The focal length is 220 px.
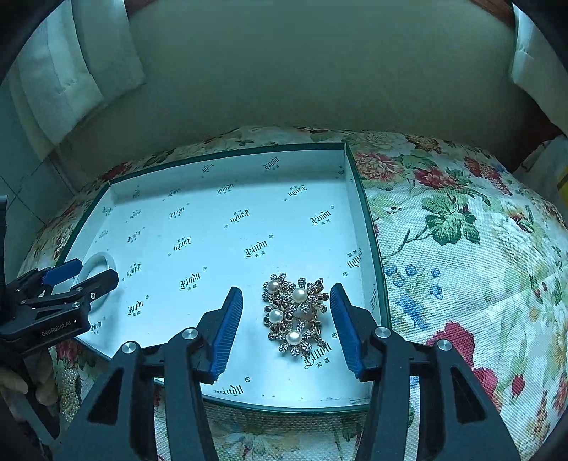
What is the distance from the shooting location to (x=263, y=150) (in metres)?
0.206

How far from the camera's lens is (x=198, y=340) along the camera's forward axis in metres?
0.073

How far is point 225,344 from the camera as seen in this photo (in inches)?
3.30

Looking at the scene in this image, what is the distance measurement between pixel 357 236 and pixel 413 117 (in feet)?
1.199

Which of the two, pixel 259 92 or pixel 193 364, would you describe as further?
pixel 259 92

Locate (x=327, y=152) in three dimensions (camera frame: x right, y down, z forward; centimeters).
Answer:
(4.0, -8.3, 19.9)

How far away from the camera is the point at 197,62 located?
284mm

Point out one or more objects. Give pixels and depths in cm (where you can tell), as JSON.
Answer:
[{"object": "box floor", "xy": [213, 248], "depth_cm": 17.5}, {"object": "floral cloth", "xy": [461, 248], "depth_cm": 14.4}, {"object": "bangle", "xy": [97, 269]}]

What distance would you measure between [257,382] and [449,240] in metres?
0.185

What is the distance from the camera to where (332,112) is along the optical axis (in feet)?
1.190

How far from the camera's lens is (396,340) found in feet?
0.229

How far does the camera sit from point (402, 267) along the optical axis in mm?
145

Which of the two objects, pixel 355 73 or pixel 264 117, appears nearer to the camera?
pixel 355 73

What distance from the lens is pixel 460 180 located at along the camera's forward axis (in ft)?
0.737

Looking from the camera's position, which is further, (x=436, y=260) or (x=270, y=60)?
(x=270, y=60)

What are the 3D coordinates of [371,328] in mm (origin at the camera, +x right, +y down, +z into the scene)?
(35, 38, 80)

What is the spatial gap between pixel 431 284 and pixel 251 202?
0.171 meters

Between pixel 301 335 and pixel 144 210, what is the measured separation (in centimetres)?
23.1
